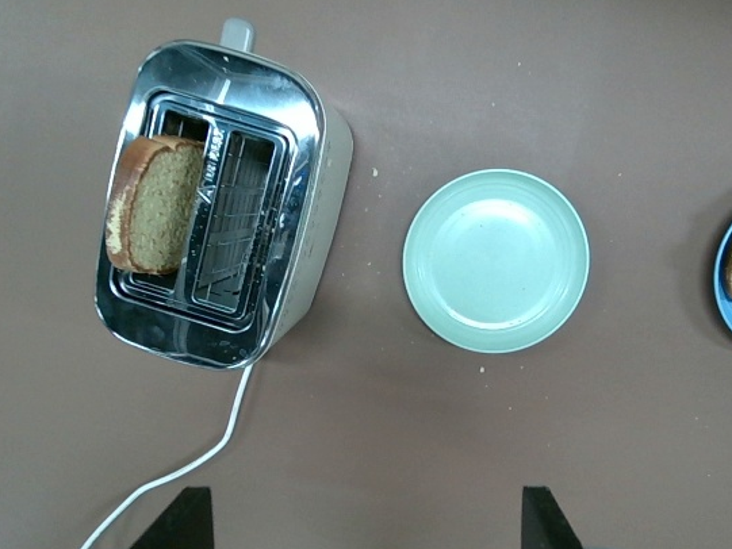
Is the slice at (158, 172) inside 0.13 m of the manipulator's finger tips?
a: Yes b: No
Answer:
b: No
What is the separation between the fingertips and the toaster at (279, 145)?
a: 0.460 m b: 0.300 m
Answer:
b: 0.300 m
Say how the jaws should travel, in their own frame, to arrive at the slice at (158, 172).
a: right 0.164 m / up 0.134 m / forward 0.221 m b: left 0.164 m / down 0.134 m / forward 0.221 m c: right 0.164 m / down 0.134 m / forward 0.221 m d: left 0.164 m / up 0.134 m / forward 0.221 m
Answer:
d: left 0.164 m / up 0.134 m / forward 0.221 m
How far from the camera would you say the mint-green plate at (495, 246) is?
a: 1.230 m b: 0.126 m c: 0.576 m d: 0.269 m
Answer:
c: 0.576 m
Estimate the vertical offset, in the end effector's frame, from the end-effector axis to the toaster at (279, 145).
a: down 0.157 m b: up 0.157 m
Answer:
b: up 0.157 m
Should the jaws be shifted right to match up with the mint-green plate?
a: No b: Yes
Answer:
b: Yes
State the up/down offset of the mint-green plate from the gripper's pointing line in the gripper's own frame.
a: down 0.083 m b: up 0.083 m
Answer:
b: up 0.083 m
